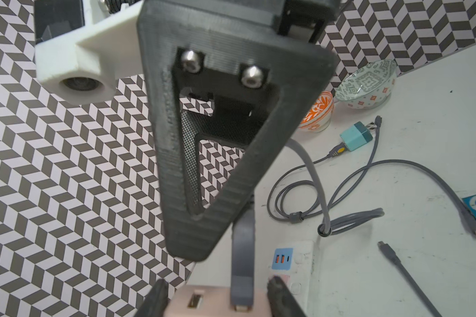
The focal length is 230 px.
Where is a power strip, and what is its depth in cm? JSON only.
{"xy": [292, 259], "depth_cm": 38.0}
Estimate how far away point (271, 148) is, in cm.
8.1
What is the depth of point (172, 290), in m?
0.549
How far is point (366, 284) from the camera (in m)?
0.286
